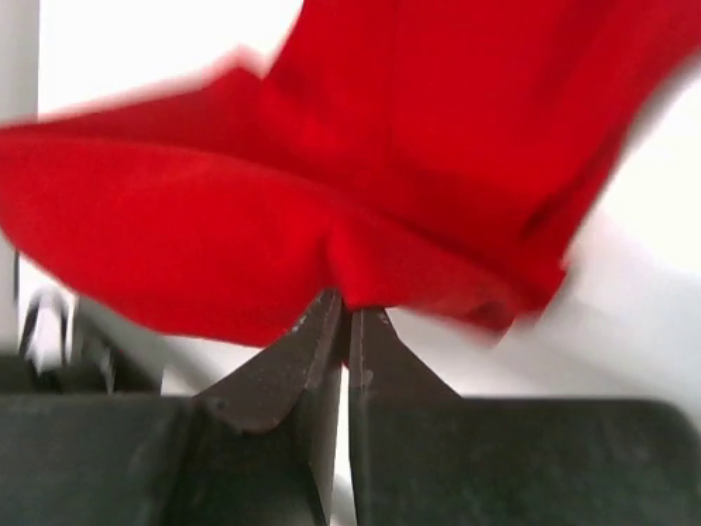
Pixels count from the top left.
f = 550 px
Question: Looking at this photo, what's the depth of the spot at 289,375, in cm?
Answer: 8.8

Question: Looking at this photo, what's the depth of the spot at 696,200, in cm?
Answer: 20.7

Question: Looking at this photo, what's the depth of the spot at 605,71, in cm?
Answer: 22.2

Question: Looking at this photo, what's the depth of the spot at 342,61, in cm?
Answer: 31.0

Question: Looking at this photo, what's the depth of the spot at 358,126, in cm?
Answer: 30.7

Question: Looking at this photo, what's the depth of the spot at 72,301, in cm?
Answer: 66.4

